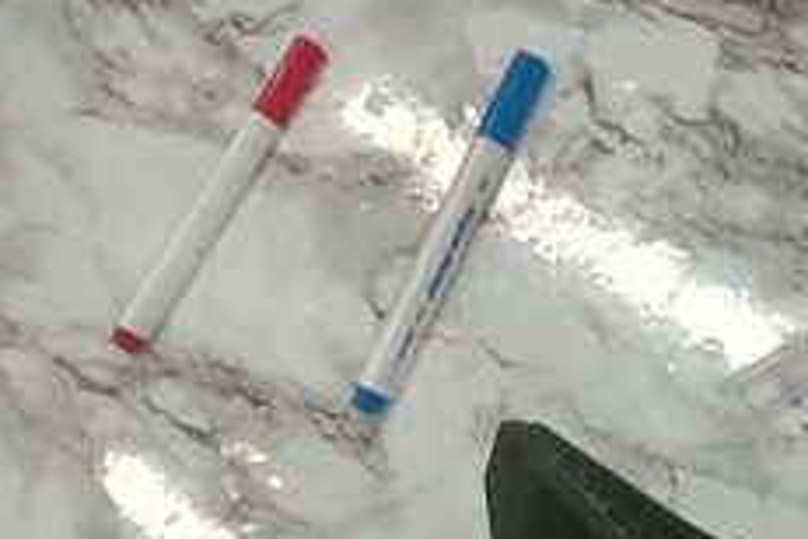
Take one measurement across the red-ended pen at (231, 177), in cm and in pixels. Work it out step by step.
True size ≈ 12.1 cm
Edge pixels: (125, 347), (315, 44)
Size in pixels = √((315 − 125)² + (347 − 44)²) = 358 px
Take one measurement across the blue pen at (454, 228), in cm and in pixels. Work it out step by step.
True size ≈ 12.4 cm
Edge pixels: (365, 416), (537, 56)
Size in pixels = √((537 − 365)² + (416 − 56)²) = 399 px
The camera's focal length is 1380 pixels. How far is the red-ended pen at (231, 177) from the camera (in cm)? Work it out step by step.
Distance from the camera = focal length × true size ÷ size in pixels = 1380 × 12.1 ÷ 358 = 46.6 cm
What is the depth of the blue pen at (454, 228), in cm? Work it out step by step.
Distance from the camera = focal length × true size ÷ size in pixels = 1380 × 12.4 ÷ 399 = 42.9 cm
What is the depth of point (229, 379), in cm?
45.8
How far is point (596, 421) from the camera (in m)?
0.400
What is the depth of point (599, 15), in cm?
43.0
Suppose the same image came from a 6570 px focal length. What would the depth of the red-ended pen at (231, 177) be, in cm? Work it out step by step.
Distance from the camera = focal length × true size ÷ size in pixels = 6570 × 12.1 ÷ 358 = 222.1 cm
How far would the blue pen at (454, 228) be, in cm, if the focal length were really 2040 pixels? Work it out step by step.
Distance from the camera = focal length × true size ÷ size in pixels = 2040 × 12.4 ÷ 399 = 63.4 cm
